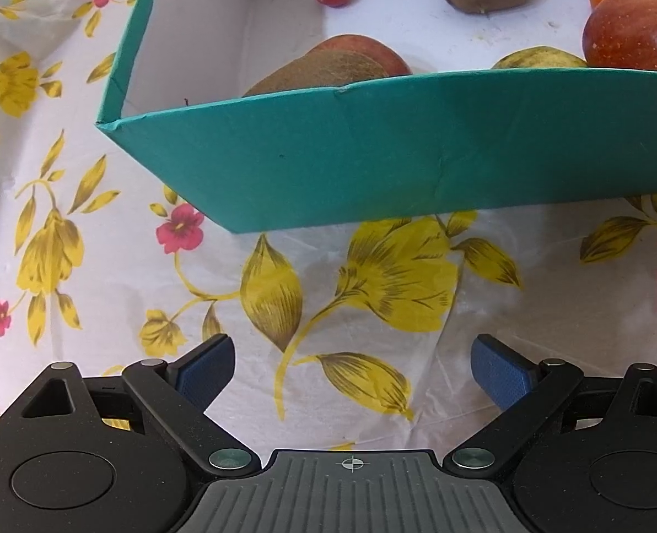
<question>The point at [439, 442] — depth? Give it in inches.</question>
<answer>Roughly 6.6 inches from the viewpoint.</answer>
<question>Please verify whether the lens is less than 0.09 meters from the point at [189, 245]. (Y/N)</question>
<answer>N</answer>
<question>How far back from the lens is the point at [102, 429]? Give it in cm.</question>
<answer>6.4 centimeters, roughly.</answer>
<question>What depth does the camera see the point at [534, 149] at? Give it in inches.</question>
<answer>That's 4.9 inches.</answer>
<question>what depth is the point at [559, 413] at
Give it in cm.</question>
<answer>Roughly 7.0 centimeters.</answer>
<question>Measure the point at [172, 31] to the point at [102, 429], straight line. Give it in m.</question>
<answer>They're about 0.159 meters apart.</answer>
